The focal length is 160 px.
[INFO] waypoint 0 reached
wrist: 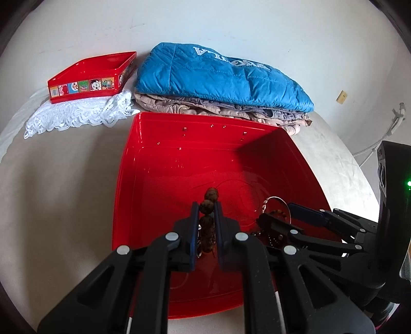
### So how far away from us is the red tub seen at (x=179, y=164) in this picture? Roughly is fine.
239 mm.

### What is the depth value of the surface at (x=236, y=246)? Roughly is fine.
74 mm.

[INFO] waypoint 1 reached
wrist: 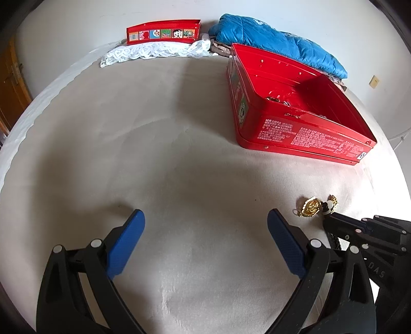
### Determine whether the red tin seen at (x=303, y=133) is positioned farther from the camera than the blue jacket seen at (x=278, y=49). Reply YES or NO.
NO.

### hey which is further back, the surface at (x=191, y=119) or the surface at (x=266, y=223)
The surface at (x=191, y=119).

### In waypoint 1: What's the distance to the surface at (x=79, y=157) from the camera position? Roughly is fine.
146 mm.

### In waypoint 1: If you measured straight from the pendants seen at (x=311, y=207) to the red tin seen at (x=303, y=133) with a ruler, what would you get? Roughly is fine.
80 mm.

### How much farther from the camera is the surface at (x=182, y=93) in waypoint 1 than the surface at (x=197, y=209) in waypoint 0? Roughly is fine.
112 mm.

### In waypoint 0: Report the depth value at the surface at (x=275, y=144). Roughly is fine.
271 mm.

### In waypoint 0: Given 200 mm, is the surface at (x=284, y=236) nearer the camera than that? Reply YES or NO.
YES.

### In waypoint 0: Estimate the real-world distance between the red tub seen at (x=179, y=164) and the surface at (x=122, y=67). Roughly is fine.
288 mm.

